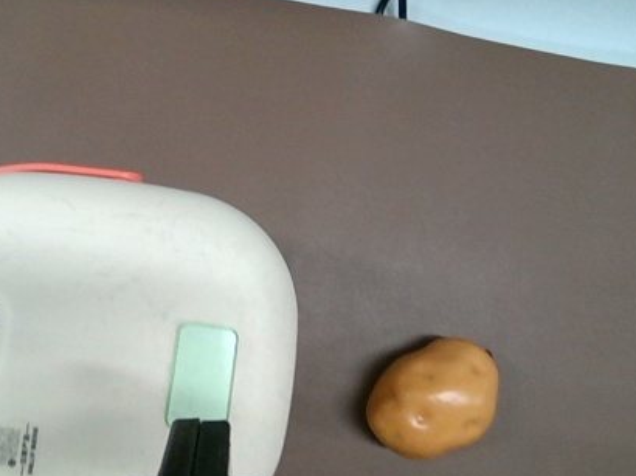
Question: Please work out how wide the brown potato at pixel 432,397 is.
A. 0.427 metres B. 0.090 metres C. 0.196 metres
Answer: B

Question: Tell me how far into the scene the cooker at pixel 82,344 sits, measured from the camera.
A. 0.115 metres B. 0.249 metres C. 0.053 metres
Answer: B

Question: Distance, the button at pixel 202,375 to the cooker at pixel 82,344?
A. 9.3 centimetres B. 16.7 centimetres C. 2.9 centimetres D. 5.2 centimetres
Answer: D

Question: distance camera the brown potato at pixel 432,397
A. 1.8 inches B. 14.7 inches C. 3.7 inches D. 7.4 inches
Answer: B

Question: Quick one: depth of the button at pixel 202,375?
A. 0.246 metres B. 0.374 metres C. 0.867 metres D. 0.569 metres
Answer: A

